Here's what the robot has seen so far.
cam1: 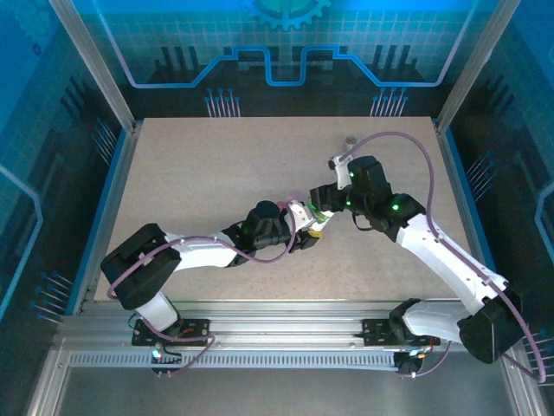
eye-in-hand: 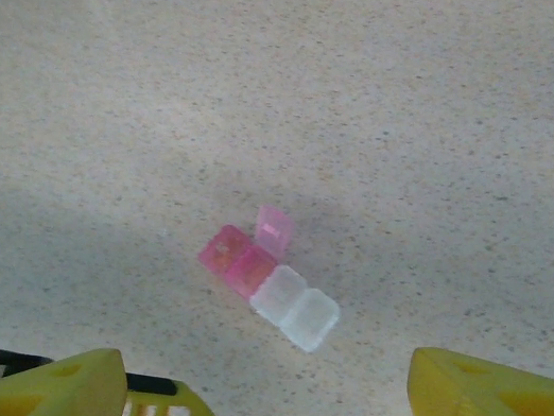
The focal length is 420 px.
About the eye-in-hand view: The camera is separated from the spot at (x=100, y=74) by 478 mm.
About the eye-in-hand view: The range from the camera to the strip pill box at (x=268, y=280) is 308 mm.
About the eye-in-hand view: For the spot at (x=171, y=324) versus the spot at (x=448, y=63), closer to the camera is the spot at (x=171, y=324).
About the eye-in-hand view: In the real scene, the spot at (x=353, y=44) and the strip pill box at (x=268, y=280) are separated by 264 mm, point to point.
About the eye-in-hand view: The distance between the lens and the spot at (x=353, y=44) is 429 mm.
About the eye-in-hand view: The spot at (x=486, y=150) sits 352 mm from the camera.
